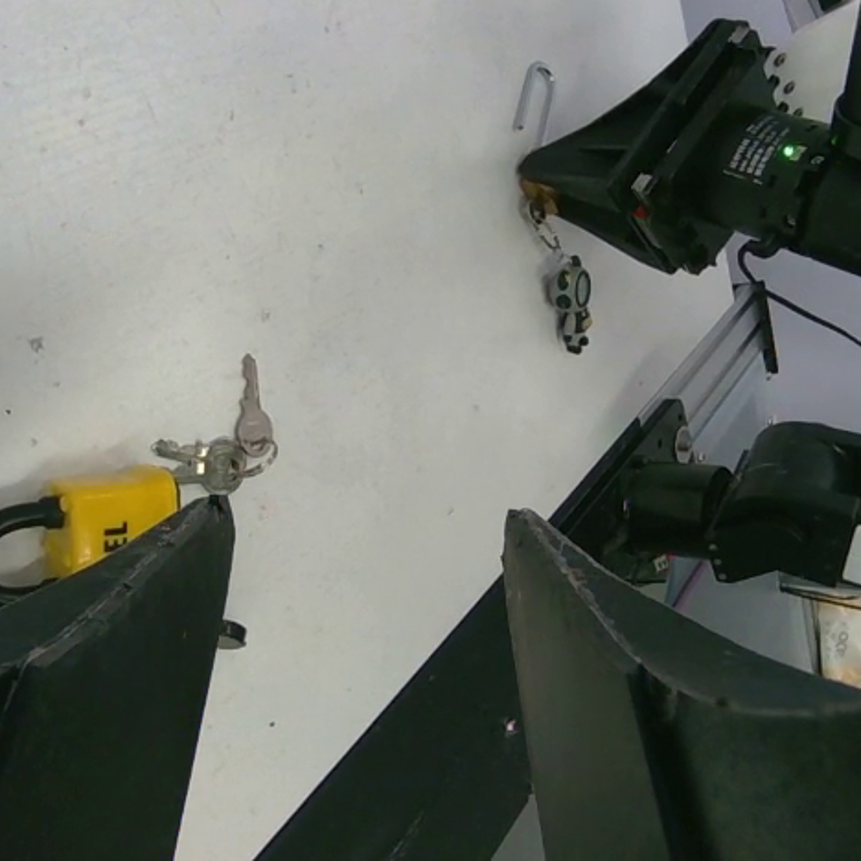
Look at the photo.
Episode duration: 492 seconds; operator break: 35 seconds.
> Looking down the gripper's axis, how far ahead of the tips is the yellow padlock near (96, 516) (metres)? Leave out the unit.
0.052
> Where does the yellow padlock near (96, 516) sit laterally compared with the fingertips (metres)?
0.086 to the left
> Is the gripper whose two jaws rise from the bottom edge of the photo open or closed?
The gripper is open.
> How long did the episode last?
492 seconds
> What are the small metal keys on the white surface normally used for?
opening locks
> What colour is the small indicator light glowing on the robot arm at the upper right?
The indicator light is green.
